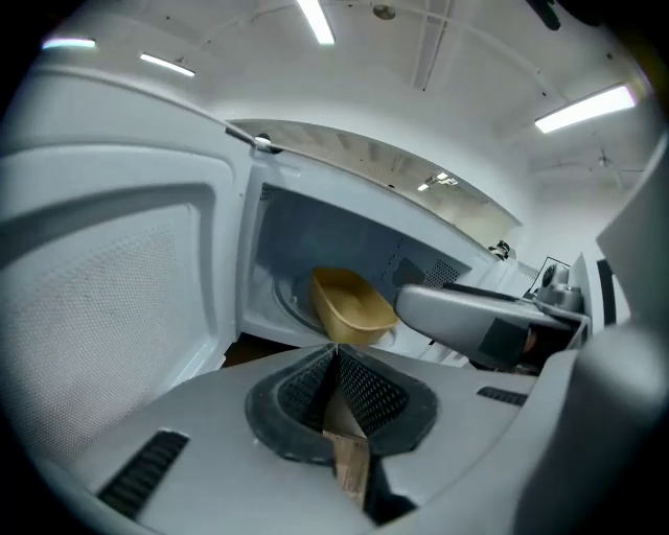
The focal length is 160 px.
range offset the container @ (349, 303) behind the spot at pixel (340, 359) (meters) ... 0.20
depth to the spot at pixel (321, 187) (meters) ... 0.13
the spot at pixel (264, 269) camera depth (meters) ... 0.30
